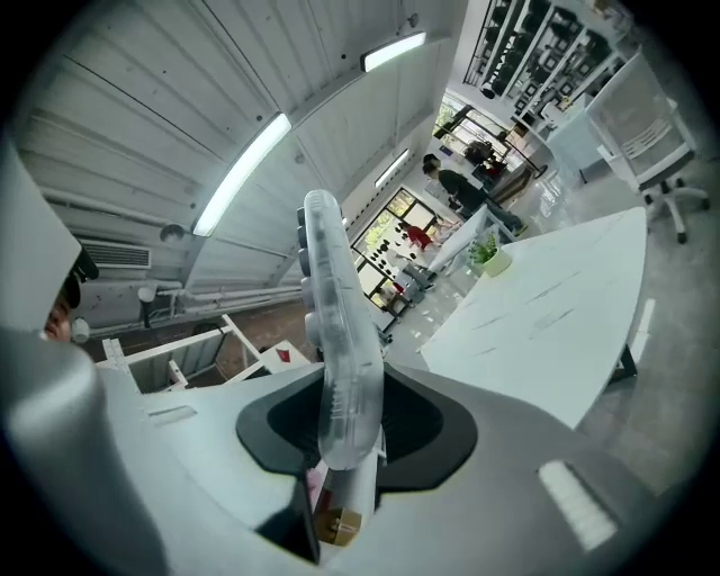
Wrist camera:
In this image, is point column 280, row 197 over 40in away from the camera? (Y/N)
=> Y
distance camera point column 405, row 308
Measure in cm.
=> 475.5cm
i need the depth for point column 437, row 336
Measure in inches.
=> 30.0in
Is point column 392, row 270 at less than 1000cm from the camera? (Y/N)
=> Y
